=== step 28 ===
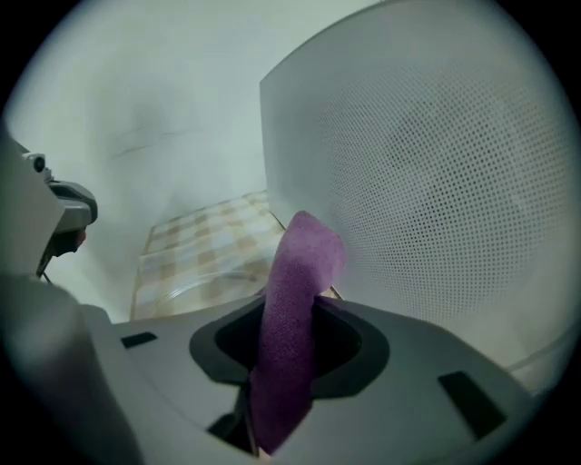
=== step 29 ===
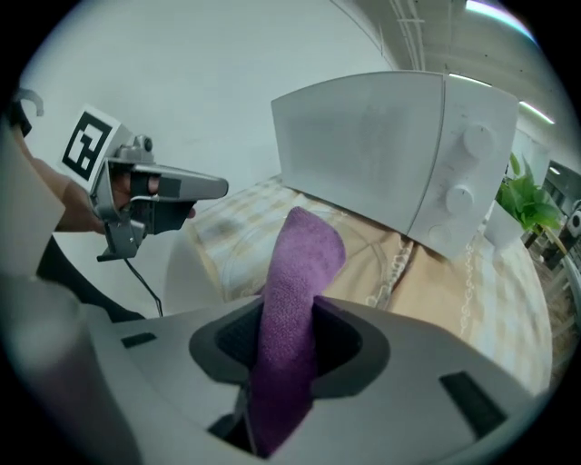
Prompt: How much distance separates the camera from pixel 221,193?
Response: 6.0 inches

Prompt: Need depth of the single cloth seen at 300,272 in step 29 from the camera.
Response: 3.4 inches

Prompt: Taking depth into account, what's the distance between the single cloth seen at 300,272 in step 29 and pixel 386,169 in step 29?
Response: 8.2 inches

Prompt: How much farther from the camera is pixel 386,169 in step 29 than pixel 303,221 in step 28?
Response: 2.3 inches

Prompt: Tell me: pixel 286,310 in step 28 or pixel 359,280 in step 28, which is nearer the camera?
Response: pixel 286,310 in step 28

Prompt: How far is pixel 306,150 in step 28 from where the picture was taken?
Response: 4.8 inches

